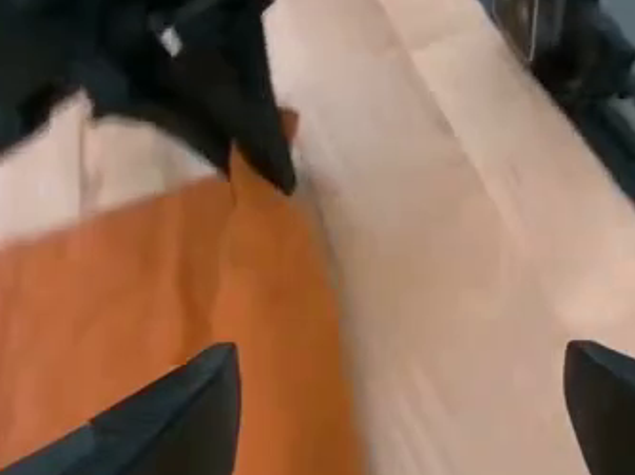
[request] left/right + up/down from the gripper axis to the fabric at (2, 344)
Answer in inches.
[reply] left 6.6 in / down 2.8 in
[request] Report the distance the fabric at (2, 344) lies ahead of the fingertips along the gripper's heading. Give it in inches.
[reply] 6.2 in
